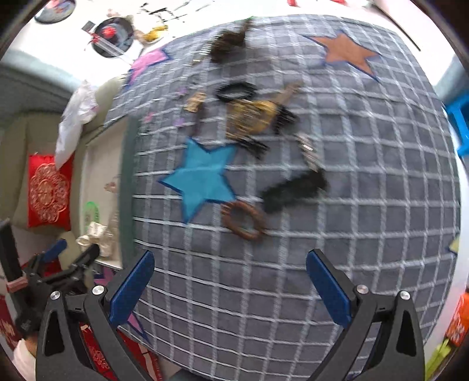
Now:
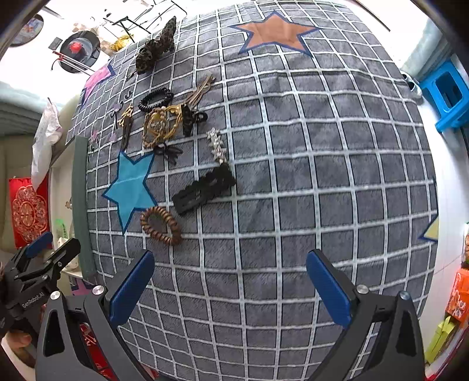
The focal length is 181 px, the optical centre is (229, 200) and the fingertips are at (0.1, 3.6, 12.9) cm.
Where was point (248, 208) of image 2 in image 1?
[331, 210]
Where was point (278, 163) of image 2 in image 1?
[358, 175]
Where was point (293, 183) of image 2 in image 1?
[368, 193]
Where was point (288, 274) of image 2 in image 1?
[357, 272]
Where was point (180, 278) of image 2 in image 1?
[253, 274]
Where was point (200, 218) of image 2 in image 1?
[284, 216]
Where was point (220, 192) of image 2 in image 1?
[306, 194]
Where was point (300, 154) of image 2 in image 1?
[374, 170]
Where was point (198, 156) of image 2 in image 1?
[289, 156]
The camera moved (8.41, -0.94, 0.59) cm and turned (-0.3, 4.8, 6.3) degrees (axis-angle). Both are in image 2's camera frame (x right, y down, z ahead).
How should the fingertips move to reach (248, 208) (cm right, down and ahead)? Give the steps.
Match in image 1: (331, 210)
Lens distortion: too large to triangulate
Estimated depth ≈ 18.8 cm
Right of the camera = (x − centre x) × depth / focal length = (248 − 229) × 18.8 / 181 = 2.0 cm
Down from the camera = (y − centre y) × depth / focal length = (208 − 200) × 18.8 / 181 = 0.8 cm
Offset = (right, down, depth) − fingertips = (2.0, 0.8, 18.8) − (0.1, 3.6, 12.9) = (1.9, -2.8, 5.9) cm
Would closing now pinch that exact spot? no
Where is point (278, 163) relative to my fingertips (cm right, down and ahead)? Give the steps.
Match in image 1: (358, 175)
Lens distortion: too large to triangulate
Estimated depth ≈ 18.1 cm
Right of the camera ≈ 5.1 cm
Down from the camera ≈ -3.8 cm
Offset = (right, down, depth) − fingertips = (5.1, -3.8, 18.1) − (0.1, 3.6, 12.9) = (5.0, -7.4, 5.2) cm
Would closing now pinch that exact spot? no
